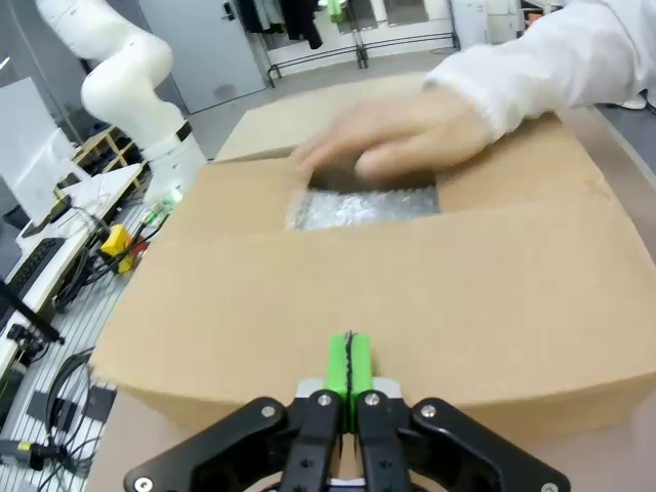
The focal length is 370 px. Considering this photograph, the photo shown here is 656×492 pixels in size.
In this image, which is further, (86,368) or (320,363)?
(86,368)

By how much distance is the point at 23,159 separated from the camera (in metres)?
0.68

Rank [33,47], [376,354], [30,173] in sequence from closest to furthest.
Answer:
1. [376,354]
2. [30,173]
3. [33,47]

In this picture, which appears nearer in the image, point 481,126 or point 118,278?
point 481,126

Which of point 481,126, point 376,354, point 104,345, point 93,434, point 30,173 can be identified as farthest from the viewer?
point 30,173

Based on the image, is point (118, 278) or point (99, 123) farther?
point (99, 123)

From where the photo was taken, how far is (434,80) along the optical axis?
0.862 feet

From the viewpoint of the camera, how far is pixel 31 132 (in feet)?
2.50

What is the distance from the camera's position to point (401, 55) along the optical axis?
288.4cm

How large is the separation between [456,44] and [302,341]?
345.3 centimetres

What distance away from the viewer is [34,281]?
0.72 metres

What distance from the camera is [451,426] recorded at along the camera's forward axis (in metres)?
0.08

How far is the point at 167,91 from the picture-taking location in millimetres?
3200

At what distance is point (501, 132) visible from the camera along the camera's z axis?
24.9 cm

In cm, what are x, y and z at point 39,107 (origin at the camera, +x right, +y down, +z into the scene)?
(-87.3, -47.1, 86.3)

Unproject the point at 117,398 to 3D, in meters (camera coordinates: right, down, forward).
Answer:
(-0.217, 0.152, 0.343)

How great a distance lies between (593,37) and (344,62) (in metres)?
3.33

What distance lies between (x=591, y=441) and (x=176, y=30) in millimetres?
3632

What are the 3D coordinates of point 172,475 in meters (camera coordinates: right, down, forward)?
(-0.033, 0.050, 0.071)

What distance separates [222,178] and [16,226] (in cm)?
172.2

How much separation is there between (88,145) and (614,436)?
2.77 m

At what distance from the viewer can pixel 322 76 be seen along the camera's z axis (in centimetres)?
298.1

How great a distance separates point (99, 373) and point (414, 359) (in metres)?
0.18
